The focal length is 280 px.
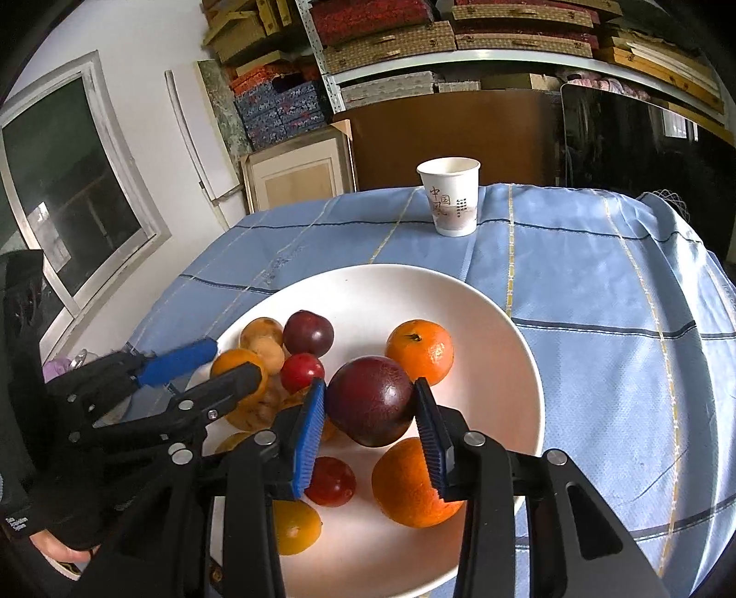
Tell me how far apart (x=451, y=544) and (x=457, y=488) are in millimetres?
67

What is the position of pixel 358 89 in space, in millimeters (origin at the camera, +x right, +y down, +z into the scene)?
(-50, -956, 931)

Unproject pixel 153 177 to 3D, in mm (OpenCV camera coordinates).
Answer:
(-1000, -632, 908)

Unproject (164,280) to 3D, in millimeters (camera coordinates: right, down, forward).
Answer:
(-968, -159, 1074)

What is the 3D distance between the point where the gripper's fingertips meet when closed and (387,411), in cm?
2.2

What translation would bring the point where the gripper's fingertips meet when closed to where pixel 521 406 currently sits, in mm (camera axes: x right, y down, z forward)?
(83, 15, 5)

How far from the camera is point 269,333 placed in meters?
0.205

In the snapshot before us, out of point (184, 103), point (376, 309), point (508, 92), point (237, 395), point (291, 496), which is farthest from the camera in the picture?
point (184, 103)

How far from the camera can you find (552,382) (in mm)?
164

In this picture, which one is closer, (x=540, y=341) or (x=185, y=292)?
(x=540, y=341)

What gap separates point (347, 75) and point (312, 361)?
1.230 m

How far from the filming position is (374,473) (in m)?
0.119

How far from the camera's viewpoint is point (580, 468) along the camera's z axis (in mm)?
117

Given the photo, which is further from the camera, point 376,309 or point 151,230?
point 151,230

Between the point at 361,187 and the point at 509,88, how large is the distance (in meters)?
0.784

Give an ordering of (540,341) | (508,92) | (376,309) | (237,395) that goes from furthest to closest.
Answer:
1. (508,92)
2. (376,309)
3. (540,341)
4. (237,395)

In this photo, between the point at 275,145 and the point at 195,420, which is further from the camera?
the point at 275,145

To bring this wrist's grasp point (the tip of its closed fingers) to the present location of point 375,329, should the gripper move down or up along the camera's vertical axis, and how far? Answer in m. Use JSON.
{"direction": "up", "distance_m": 0.024}

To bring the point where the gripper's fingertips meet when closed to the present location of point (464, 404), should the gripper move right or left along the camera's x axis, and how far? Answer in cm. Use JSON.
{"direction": "right", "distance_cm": 5.9}

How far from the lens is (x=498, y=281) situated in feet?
0.812

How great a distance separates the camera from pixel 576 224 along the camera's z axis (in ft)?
0.925

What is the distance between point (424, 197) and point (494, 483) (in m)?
0.419

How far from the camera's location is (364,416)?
0.107 metres

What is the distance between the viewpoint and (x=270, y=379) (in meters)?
0.184

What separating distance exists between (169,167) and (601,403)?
1580 millimetres

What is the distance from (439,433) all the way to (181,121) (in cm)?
160.0

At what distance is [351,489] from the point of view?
0.430 ft
